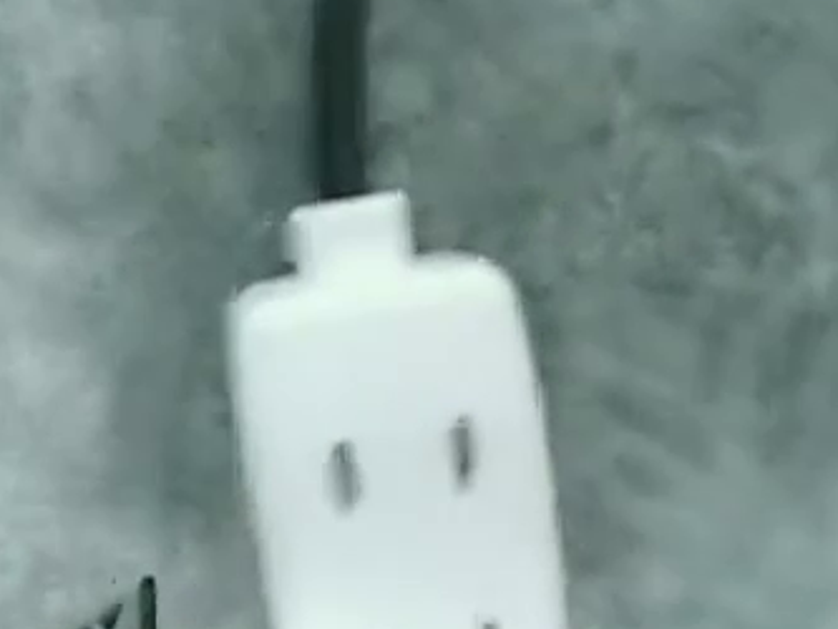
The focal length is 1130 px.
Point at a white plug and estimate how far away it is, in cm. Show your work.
Location: (386, 386)
Edge pixels: (246, 496), (546, 443)
Span in pixels = sqrt((546 - 246)**2 + (496 - 443)**2) = 305 px
Actual span ~ 3.0 cm
Depth = focal length * actual span / span in pixels = 1130 * 3.0 / 305 = 11.1 cm
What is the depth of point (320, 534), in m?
0.11
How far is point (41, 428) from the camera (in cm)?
12.8
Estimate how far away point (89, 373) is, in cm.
12.6
